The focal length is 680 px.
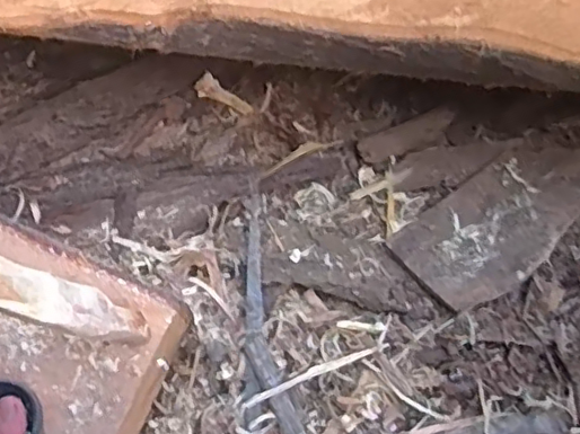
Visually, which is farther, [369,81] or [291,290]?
[369,81]

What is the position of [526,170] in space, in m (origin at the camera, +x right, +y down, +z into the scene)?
(0.329, -0.065, 0.962)

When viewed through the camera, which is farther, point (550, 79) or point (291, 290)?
point (291, 290)

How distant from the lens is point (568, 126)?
3.340 ft

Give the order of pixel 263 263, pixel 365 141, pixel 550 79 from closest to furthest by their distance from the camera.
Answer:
pixel 550 79
pixel 263 263
pixel 365 141

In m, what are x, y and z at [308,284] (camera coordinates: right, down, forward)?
(0.023, 0.086, 0.871)

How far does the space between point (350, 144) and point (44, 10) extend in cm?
45.4

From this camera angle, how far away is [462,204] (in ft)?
3.04

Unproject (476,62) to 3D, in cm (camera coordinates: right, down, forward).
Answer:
(20.7, -17.2, 76.2)

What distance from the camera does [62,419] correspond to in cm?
64.2

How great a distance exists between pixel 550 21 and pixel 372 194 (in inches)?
12.52

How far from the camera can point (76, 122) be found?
3.027ft

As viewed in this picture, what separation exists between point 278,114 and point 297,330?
0.32 metres

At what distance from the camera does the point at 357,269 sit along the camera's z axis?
0.89m

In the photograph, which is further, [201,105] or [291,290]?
[201,105]

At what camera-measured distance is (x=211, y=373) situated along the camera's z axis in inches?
33.28

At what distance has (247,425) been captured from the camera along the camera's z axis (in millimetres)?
807

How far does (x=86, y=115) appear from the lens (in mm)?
926

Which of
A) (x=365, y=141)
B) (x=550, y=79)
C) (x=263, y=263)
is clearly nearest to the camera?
(x=550, y=79)

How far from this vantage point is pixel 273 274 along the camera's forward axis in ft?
2.83

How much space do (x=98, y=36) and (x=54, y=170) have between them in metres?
0.28

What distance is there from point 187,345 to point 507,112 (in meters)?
0.58
